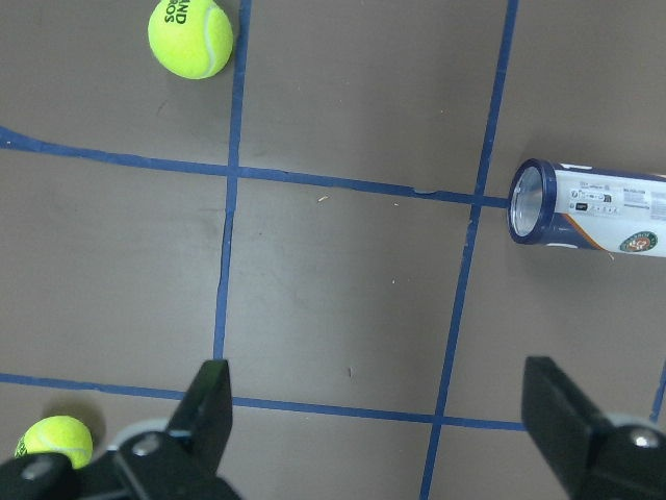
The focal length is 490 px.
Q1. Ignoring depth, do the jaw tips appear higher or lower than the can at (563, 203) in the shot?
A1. lower

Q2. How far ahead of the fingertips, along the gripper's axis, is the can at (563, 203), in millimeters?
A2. 263

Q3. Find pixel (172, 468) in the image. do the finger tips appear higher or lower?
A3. higher

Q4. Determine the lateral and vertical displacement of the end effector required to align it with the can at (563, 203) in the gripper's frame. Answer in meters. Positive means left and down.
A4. -0.169, -0.024

